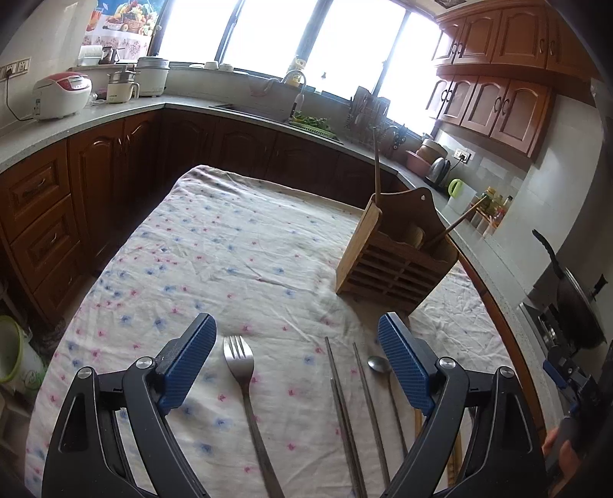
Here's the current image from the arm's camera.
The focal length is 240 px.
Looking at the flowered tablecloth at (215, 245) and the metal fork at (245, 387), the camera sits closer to the metal fork.
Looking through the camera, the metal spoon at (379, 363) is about 26.2 cm away.
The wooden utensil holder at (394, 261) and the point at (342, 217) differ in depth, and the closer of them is the wooden utensil holder at (394, 261).
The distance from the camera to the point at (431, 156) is 138.2 cm.
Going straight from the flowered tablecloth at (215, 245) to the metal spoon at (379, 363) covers 28.2 cm.
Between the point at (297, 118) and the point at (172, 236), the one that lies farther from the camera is the point at (297, 118).
